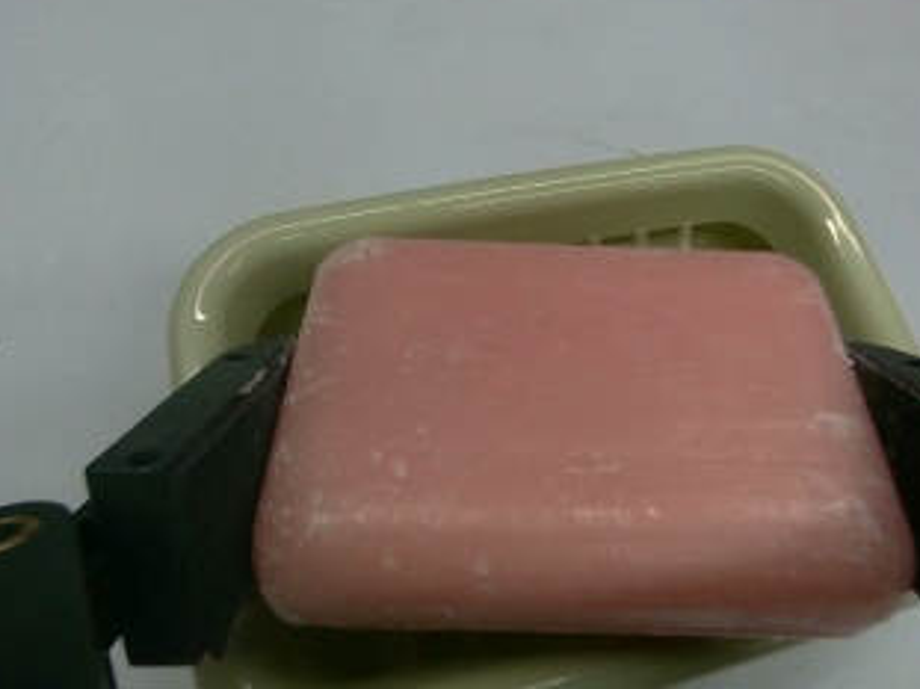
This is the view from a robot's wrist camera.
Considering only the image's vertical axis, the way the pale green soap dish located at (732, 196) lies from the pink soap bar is up.
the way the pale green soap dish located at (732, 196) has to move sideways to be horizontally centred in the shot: left.
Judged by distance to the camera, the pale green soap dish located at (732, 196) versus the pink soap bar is farther.
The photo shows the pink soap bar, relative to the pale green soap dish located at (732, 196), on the left.
